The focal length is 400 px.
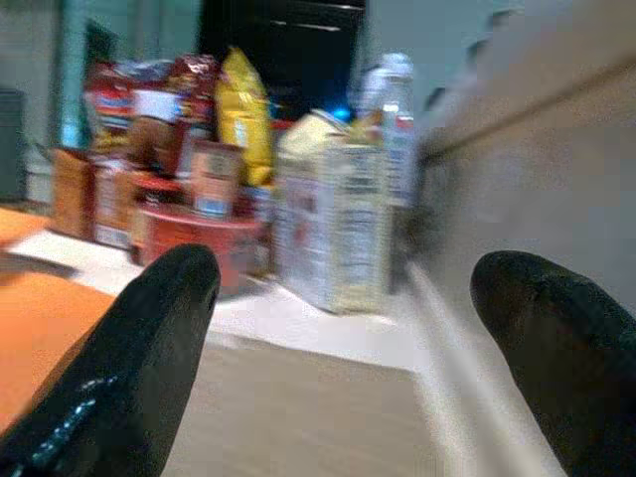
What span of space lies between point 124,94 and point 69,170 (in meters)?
0.133

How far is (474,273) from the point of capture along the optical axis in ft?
0.333

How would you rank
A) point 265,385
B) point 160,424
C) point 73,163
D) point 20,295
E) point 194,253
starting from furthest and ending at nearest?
point 73,163, point 20,295, point 265,385, point 194,253, point 160,424

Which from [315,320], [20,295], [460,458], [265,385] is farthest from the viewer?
[315,320]

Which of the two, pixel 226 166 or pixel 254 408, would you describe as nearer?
pixel 254 408

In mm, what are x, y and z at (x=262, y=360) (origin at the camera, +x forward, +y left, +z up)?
(299, 40, -92)

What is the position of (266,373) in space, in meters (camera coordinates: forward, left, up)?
(0.282, 0.035, -0.096)

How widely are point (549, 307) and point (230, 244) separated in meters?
0.352

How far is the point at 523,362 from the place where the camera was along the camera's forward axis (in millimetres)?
83

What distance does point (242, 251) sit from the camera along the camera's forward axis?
417mm

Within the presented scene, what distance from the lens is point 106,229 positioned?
0.563 meters

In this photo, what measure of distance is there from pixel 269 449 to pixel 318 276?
23.9 cm

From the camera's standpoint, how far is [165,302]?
0.228 ft

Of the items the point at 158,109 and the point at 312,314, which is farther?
the point at 158,109

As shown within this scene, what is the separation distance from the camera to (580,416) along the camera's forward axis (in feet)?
0.221

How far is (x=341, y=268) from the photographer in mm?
430

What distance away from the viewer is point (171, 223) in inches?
15.16

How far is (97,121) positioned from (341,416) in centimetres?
52.2

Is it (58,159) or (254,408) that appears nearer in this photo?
(254,408)

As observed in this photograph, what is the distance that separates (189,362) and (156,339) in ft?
0.059

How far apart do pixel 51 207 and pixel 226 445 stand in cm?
53.4

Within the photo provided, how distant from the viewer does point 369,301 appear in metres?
0.449

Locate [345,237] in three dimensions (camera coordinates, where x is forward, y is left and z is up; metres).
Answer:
(0.424, -0.030, -0.002)
